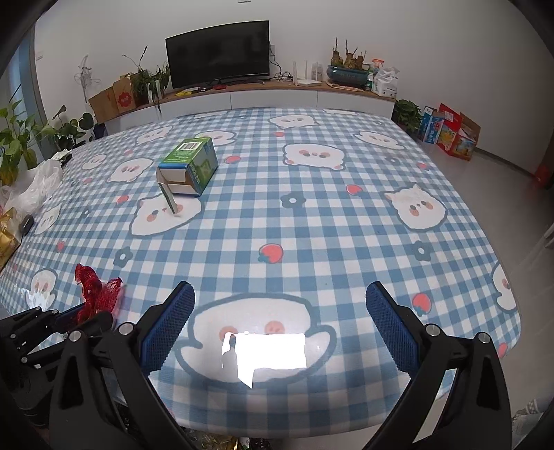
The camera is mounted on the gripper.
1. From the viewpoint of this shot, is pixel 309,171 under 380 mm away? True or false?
true
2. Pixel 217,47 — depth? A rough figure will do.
1007 mm
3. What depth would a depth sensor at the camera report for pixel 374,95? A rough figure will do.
1177 mm
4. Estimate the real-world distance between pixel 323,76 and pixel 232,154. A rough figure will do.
1411 mm
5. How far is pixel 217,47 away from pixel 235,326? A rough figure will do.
1576 mm
